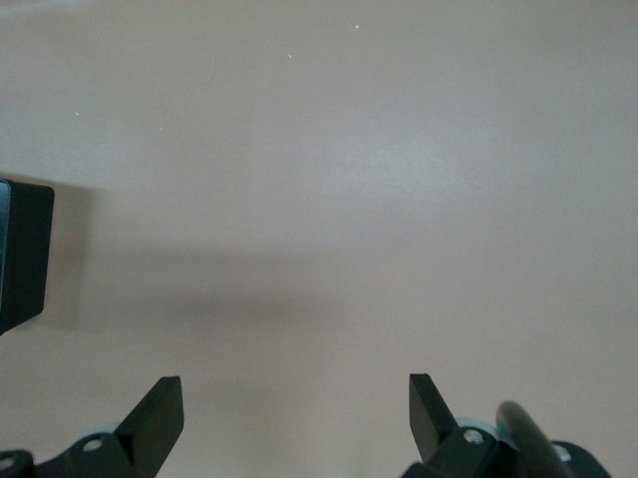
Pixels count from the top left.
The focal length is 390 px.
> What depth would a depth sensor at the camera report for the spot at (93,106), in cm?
62.7
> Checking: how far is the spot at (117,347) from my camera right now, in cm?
67.2
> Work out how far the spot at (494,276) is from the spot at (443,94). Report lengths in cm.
30.8
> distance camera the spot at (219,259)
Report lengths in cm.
64.8
